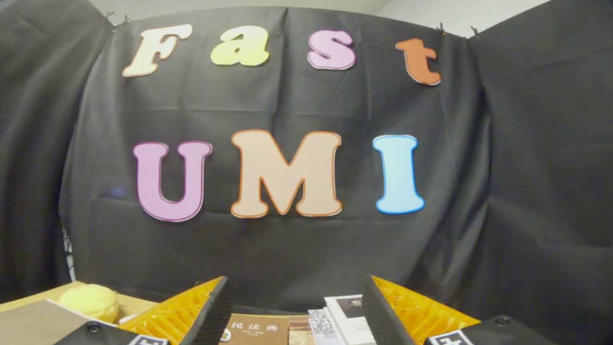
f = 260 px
Along the camera's viewing axis, the point at 499,51 is 80.8 cm out.
Along the camera's viewing axis, the point at 252,88 is 93.1 cm out.
Along the camera's viewing axis, the point at 93,181 is 79.0 cm out.
Along the camera's viewing axis, the point at 269,11 is 101.7 cm out.
Along the camera's viewing axis, the point at 338,17 is 102.7 cm out.
Along the camera's viewing axis, the point at 172,335 is 7.3 cm out.
